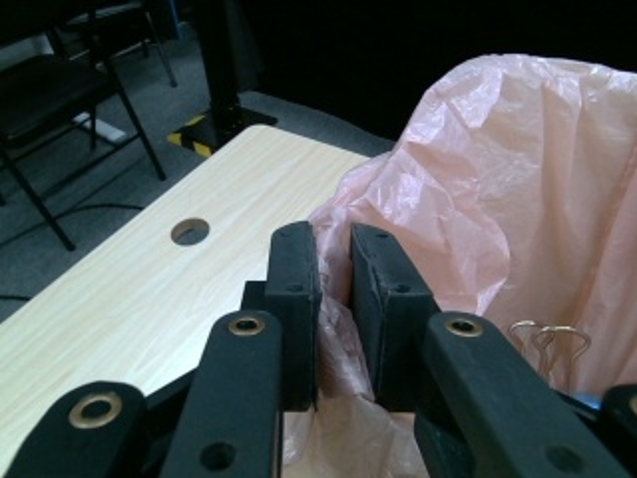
Of the point at [150, 333] and the bag seen at [570, 200], the more distant from the viewpoint is the point at [150, 333].
Depth comparison of the point at [152, 108] and the point at [202, 238]: the farther is the point at [152, 108].
Between the point at [204, 168] and the point at [62, 253], the nearer to the camera turns out to be the point at [204, 168].
Seen from the camera, the point at [14, 80] lies at a depth of 1306 mm.
